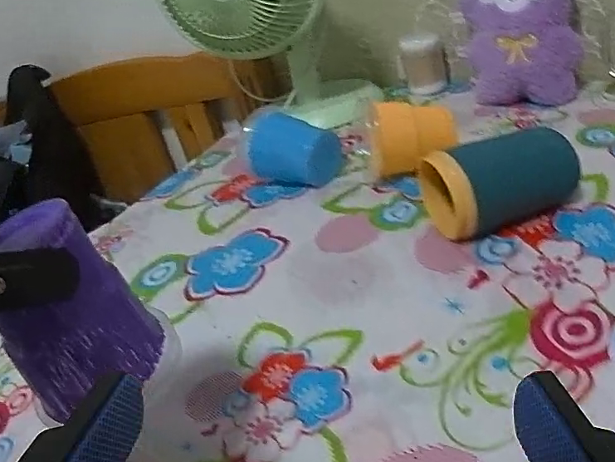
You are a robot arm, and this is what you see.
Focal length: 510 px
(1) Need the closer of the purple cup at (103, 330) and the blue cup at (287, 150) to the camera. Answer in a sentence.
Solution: Of the purple cup at (103, 330) and the blue cup at (287, 150), the shallower in depth is the purple cup.
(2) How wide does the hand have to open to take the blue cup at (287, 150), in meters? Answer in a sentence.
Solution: The physical width of the blue cup at (287, 150) comes out to 0.061 m.
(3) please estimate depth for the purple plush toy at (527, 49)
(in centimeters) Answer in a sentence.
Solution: The camera sees the purple plush toy at (527, 49) at a depth of 50.6 cm.
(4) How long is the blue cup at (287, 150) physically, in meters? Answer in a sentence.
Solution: The length of the blue cup at (287, 150) is about 0.091 m.
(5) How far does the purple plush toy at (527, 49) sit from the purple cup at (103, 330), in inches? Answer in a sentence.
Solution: The distance of the purple cup at (103, 330) from the purple plush toy at (527, 49) is about 20.0 in.
